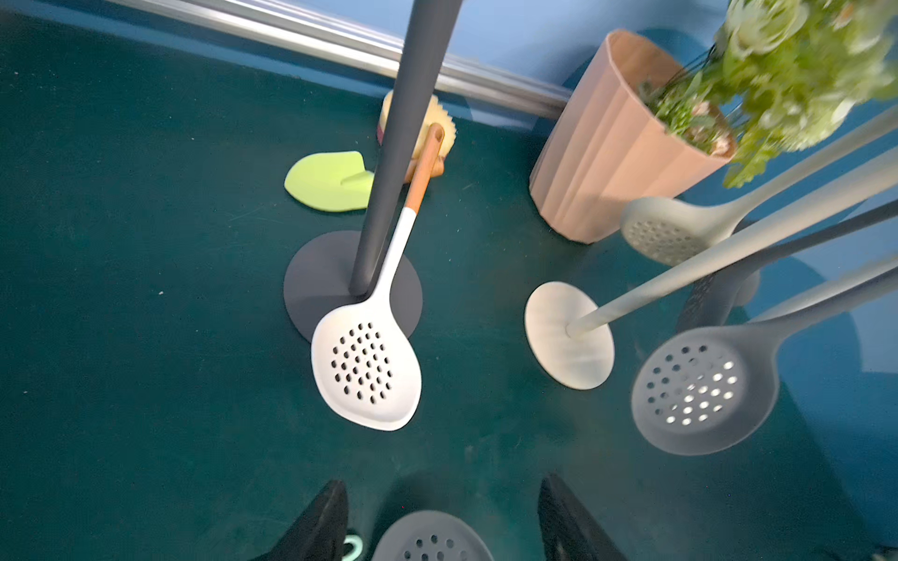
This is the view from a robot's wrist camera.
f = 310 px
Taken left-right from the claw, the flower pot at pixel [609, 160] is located 19.2 cm right.
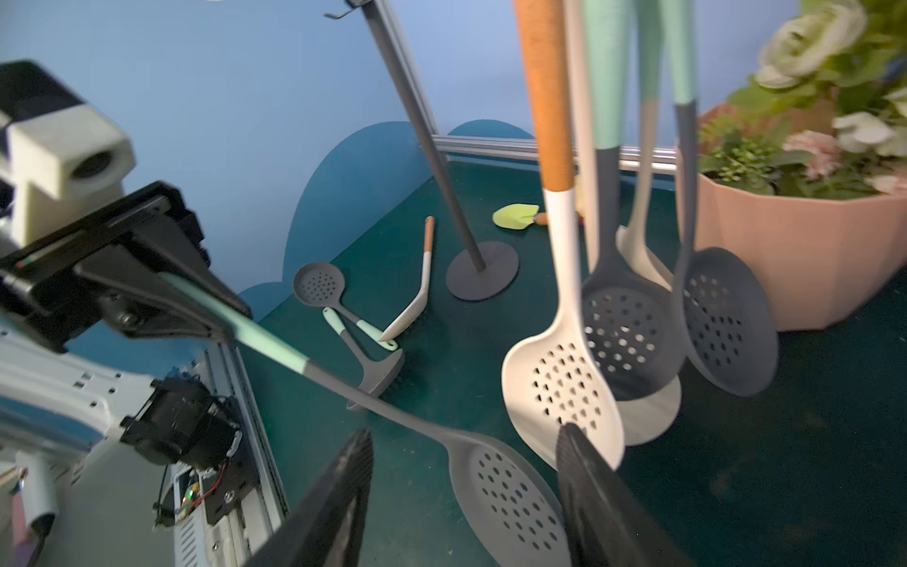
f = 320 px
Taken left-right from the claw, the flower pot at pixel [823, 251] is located 30.0 cm right.
